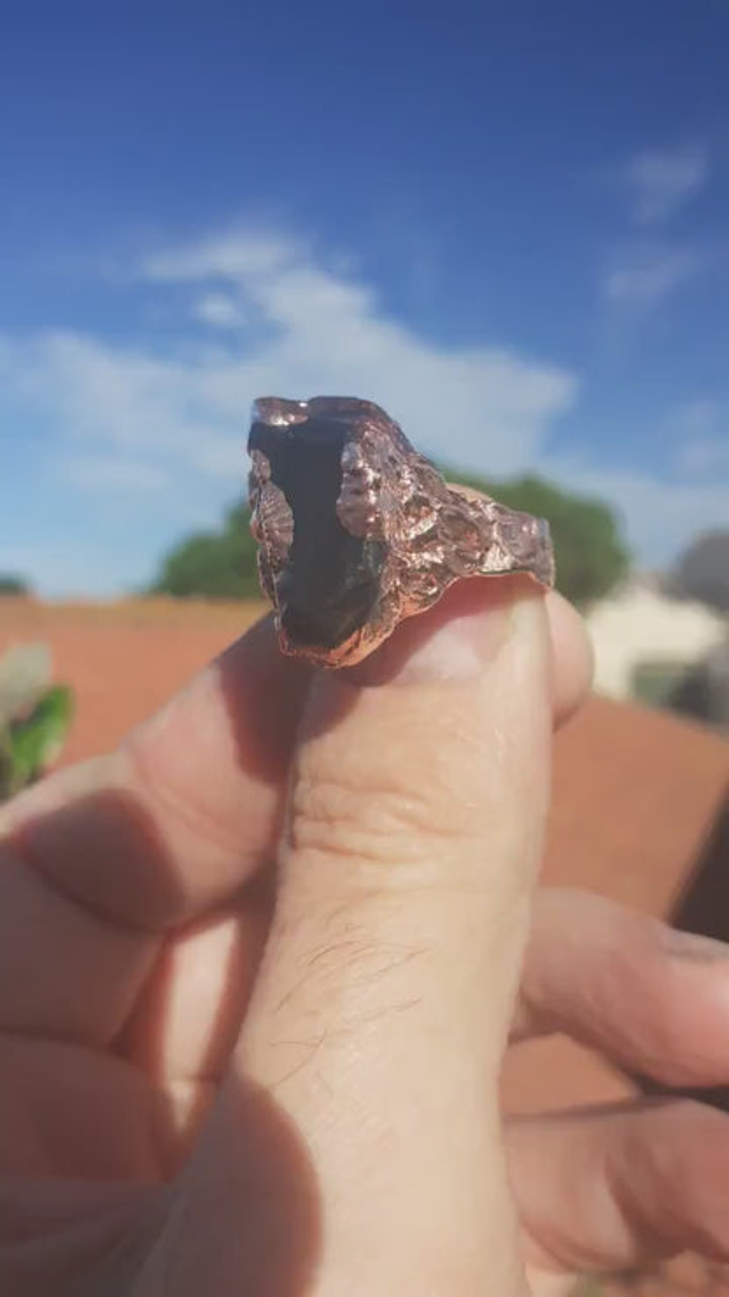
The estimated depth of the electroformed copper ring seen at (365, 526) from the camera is 13.7 centimetres.
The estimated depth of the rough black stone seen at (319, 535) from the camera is 13.9 centimetres.
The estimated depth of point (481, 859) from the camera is 14.7 centimetres.
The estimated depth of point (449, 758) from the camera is 14.6 centimetres.
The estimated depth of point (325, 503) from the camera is 13.8 centimetres.
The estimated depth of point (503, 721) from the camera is 14.8 centimetres.
